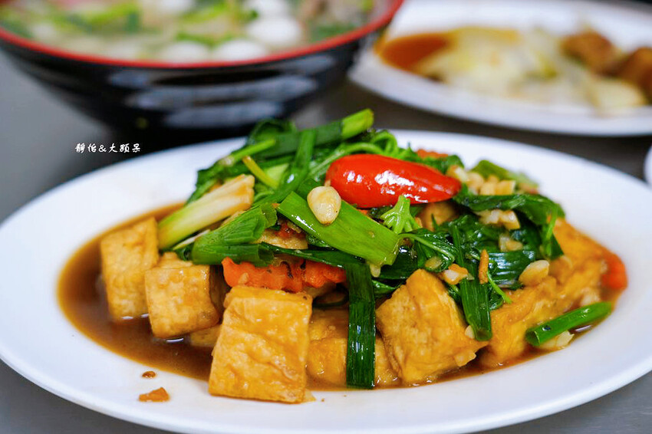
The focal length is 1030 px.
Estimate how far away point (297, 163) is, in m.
0.444
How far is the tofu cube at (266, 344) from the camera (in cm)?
40.2
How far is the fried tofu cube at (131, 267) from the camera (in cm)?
44.0
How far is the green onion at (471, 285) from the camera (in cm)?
41.4
